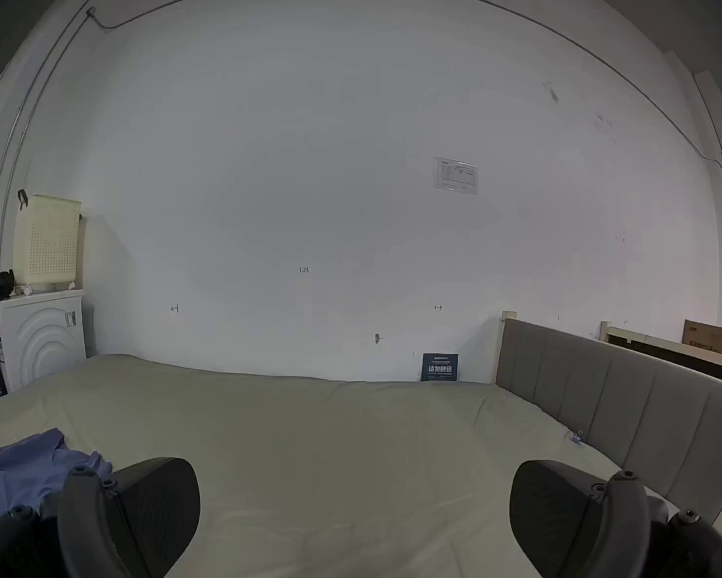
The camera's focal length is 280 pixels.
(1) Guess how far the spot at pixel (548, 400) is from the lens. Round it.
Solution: around 76 cm
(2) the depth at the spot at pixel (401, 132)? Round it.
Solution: around 121 cm
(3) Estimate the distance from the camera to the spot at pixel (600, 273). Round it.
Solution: around 131 cm
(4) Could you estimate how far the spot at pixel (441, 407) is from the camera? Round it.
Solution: around 88 cm
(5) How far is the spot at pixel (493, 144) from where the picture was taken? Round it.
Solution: around 124 cm
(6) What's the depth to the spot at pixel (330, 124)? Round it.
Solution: around 118 cm
